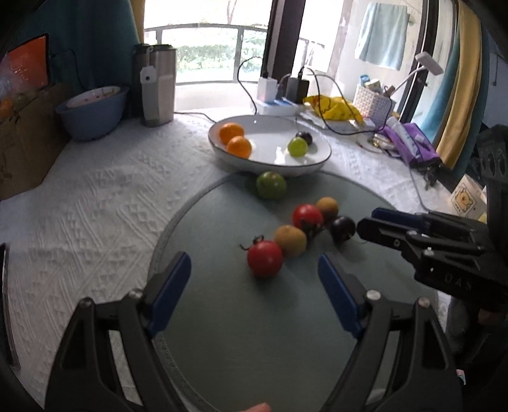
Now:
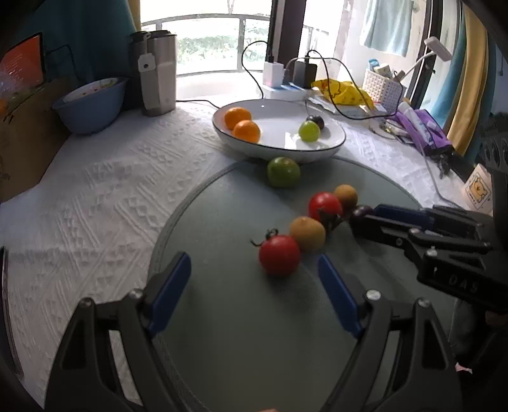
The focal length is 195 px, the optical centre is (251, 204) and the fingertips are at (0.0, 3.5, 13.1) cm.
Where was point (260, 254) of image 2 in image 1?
[248, 258]
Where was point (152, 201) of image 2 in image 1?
[151, 208]
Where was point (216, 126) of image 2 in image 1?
[211, 141]
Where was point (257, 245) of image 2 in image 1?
[245, 249]
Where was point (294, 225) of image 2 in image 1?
[278, 233]
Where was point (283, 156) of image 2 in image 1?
[271, 171]
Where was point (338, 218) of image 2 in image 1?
[318, 227]
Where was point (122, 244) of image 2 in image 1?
[124, 246]
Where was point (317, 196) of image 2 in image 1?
[301, 207]
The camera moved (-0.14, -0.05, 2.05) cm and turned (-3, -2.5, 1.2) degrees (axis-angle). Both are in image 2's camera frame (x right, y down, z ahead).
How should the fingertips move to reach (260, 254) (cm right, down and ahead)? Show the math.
Match in image 1: (248, 258)
Lens distortion: small
With the camera's turn undone = (248, 258) rotated by (3, 2.5, -1.2) degrees = (258, 247)
Disparity in y = 247 - 254 = -7 px, too small to triangulate
Depth by eye ≈ 12.1 cm
Right of the camera = (x - centre x) · depth / focal length = (260 - 251) · 12.1 / 195 = 0.6 cm
Down from the camera = (y - centre y) · depth / focal length = (254 - 204) · 12.1 / 195 = 3.1 cm
Offset = (right, down, depth) - fingertips = (0.6, 3.1, 12.1) - (0.0, 3.5, 13.1) = (0.6, -0.4, -1.0) cm
Between the fingers? yes
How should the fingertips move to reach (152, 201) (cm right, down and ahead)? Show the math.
Match in image 1: (151, 208)
Lens distortion: too large to triangulate
Depth by eye ≈ 16.9 cm
Right of the camera ≈ -9.5 cm
Down from the camera ≈ -0.3 cm
Offset = (right, down, depth) - fingertips = (-9.5, -0.3, 16.9) - (0.0, 3.5, 13.1) = (-9.5, -3.8, 3.8) cm
Between the fingers? no
